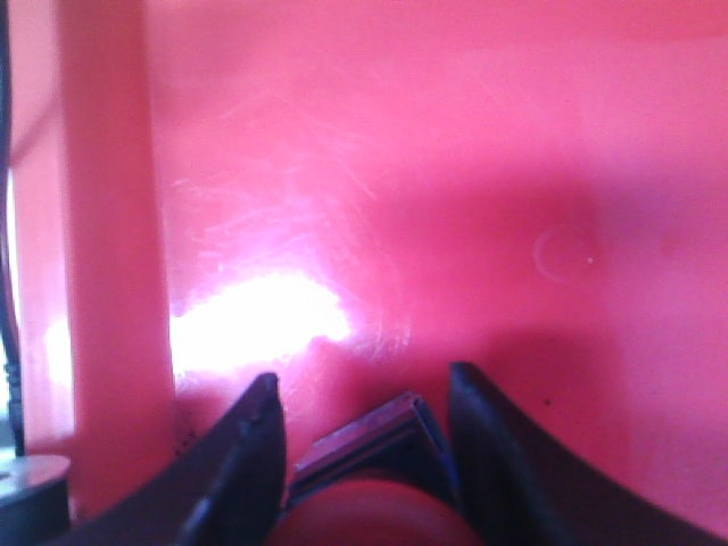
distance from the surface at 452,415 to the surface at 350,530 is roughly 0.04 meters
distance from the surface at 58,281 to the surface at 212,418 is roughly 0.06 meters
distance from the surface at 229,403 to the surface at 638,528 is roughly 0.12 meters
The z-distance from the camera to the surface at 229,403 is 0.16 meters.
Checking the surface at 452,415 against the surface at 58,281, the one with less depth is the surface at 452,415.
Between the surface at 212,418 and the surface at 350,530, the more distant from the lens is the surface at 212,418.
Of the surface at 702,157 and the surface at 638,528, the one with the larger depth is the surface at 702,157.
